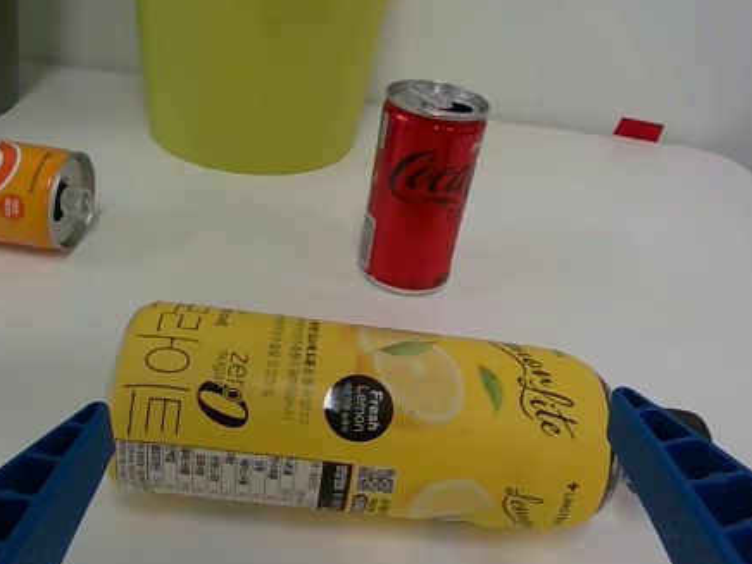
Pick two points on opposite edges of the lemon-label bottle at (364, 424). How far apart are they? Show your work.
Physical size ≈ 6.0 cm
Opposite edges: (355, 513), (375, 329)
Apparent size = √((375 − 355)² + (513 − 329)²) = 185 px
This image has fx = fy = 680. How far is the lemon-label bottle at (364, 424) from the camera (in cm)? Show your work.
Depth = focal length × physical size ÷ apparent size = 680 × 6.0 ÷ 185 = 22.1 cm
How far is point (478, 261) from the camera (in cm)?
40.6
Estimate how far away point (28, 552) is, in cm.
9.3
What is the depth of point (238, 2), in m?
0.399
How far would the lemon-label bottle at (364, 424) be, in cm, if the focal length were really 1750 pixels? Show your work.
Depth = focal length × physical size ÷ apparent size = 1750 × 6.0 ÷ 185 = 56.8 cm
